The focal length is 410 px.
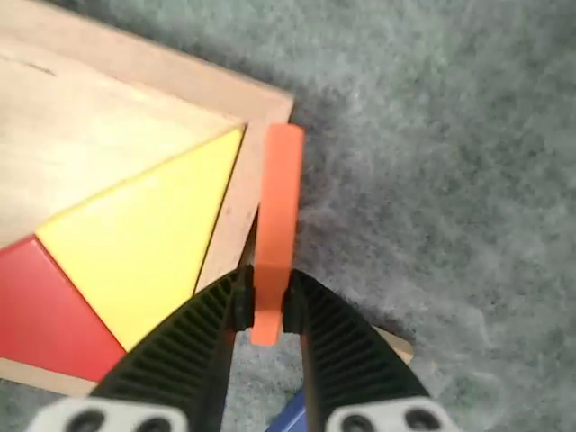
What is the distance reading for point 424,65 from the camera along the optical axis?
4.56 inches

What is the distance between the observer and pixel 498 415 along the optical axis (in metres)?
0.160

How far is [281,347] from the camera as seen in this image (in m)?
0.152

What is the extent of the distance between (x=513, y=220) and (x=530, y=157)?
21 mm

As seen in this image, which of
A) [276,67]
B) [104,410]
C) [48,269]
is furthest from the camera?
[48,269]

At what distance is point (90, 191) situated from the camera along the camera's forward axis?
12.8 cm

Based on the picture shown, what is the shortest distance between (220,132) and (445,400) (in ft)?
0.430

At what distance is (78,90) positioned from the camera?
0.116 m

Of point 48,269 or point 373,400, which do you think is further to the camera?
point 48,269

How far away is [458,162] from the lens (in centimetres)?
12.5

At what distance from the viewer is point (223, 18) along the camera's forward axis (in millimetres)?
112

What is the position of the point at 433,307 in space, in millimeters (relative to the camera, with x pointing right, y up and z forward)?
(52, -34, 143)

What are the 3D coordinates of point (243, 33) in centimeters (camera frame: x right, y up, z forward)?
(-1.1, 4.9, 11.4)

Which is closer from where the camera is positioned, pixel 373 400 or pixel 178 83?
pixel 373 400

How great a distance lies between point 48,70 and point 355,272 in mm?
111

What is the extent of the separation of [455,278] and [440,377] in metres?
0.042

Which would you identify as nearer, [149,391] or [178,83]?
[149,391]

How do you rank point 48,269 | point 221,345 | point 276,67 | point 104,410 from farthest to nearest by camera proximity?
point 48,269
point 276,67
point 221,345
point 104,410

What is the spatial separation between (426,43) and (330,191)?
50mm

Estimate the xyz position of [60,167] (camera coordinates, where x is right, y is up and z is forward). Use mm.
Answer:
(-68, 13, 126)

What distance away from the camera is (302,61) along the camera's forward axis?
11.6cm

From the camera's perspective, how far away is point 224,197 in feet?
0.417

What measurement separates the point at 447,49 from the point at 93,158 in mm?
108
